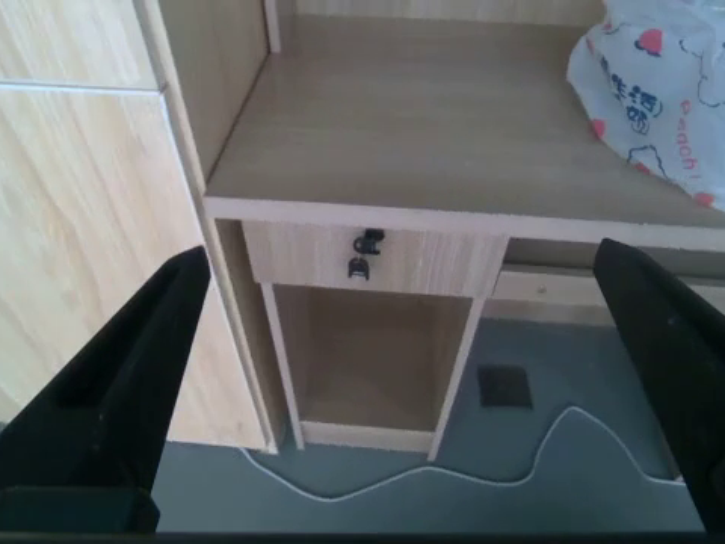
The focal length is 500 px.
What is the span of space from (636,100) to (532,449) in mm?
737

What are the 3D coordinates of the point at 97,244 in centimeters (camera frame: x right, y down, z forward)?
(-29.9, -3.1, 55.8)

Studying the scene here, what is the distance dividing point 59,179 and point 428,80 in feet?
1.483

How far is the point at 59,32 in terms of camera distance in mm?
389

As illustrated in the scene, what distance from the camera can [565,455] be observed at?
1031 mm

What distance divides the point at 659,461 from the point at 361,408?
626 mm

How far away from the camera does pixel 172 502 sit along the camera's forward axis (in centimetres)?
93.1

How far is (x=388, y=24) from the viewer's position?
2.531ft

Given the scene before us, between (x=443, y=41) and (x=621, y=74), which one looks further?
(x=443, y=41)

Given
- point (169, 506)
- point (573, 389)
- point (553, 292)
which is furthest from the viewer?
point (573, 389)

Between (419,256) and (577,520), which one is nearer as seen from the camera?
(419,256)

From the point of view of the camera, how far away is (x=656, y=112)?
0.521 m

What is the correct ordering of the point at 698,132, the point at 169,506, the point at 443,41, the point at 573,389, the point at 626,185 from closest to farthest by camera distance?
the point at 698,132, the point at 626,185, the point at 443,41, the point at 169,506, the point at 573,389

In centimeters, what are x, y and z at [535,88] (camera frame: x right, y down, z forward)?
(22.3, -23.9, 66.3)

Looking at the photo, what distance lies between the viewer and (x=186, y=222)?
528mm

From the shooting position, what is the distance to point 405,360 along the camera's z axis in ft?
3.337

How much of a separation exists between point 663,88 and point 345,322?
717 mm

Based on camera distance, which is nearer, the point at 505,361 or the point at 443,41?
the point at 443,41

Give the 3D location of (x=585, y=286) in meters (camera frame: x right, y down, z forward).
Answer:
(0.257, 0.017, 0.589)

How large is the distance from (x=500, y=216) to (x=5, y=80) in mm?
459

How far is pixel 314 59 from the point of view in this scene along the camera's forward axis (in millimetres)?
690

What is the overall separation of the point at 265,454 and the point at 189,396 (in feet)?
0.863

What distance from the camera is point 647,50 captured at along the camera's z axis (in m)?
0.494
